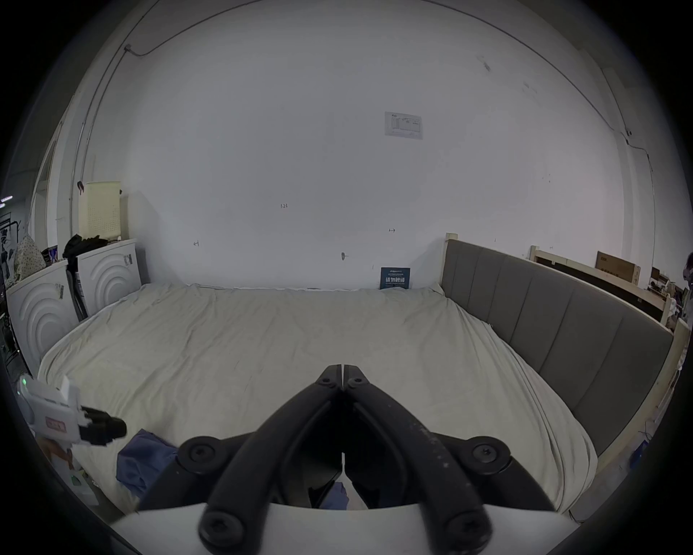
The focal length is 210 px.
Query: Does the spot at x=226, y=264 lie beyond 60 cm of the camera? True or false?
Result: true
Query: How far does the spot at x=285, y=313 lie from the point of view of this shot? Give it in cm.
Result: 81.9 cm
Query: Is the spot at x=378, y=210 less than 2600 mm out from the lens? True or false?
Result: true
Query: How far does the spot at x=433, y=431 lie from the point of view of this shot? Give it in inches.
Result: 12.5 in
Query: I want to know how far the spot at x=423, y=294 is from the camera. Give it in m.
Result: 1.041 m
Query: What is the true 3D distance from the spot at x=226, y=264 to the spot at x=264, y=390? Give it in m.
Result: 0.993 m
